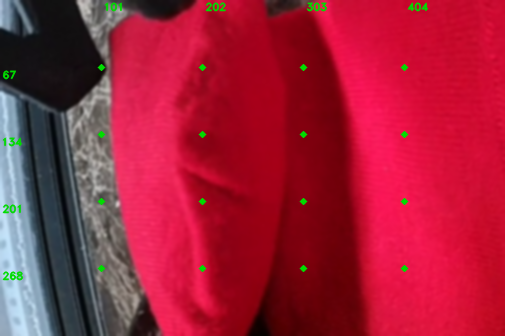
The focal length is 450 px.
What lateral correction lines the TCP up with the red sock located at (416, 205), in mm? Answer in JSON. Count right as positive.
{"right_mm": 32}
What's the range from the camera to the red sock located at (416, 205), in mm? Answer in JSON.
{"result_mm": 60}
